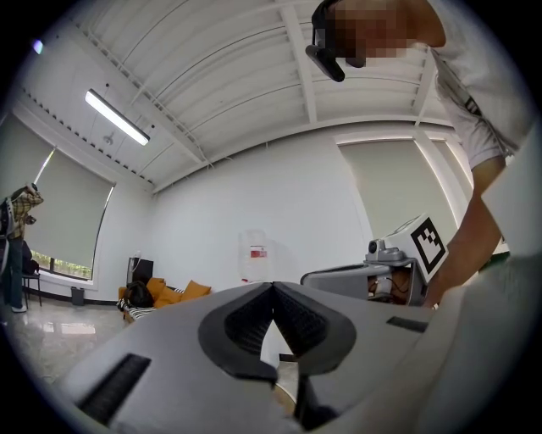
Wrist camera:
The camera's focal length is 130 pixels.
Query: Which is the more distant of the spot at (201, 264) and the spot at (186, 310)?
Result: spot at (201, 264)
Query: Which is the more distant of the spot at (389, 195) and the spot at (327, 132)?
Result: spot at (327, 132)
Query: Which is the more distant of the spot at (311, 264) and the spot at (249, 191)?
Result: spot at (249, 191)
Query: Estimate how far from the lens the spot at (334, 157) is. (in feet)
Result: 4.8
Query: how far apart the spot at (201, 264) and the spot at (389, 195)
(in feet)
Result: 8.3
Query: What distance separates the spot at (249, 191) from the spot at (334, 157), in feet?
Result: 3.9
